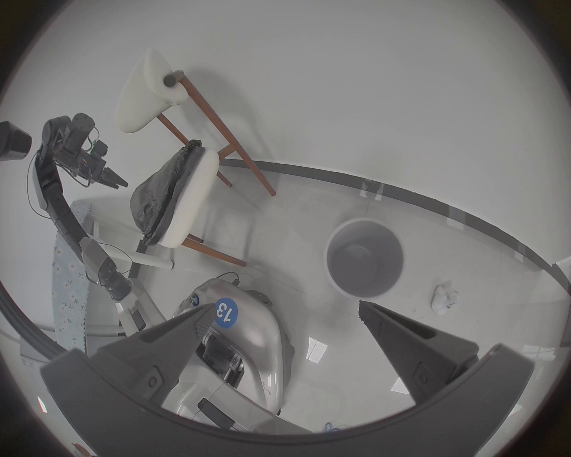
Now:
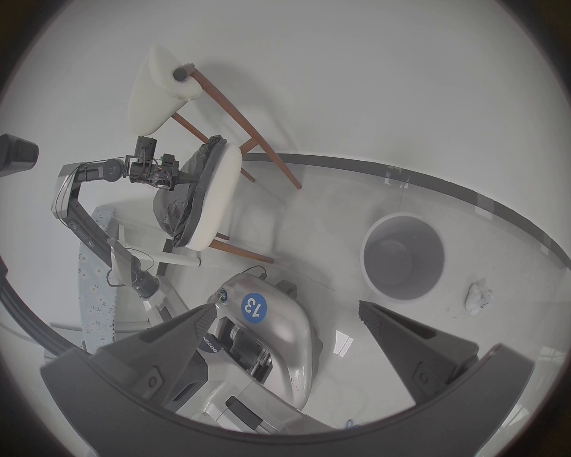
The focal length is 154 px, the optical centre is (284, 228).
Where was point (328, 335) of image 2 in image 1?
[299, 340]
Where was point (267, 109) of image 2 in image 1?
[247, 118]
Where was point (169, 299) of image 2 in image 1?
[142, 302]
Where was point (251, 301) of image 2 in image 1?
[222, 306]
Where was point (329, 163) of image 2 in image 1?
[303, 173]
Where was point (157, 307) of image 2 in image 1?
[129, 310]
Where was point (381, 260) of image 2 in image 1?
[350, 266]
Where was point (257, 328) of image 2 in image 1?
[228, 333]
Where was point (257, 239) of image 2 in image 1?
[231, 245]
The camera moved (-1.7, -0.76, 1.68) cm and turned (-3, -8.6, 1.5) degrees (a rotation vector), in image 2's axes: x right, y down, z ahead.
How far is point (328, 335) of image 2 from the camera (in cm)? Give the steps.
Match in image 1: (299, 340)
Lens distortion: too large to triangulate
Estimated depth ≈ 50.7 cm
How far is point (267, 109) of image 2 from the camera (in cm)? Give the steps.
Match in image 1: (247, 118)
Lens distortion: too large to triangulate
Estimated depth ≈ 54.1 cm
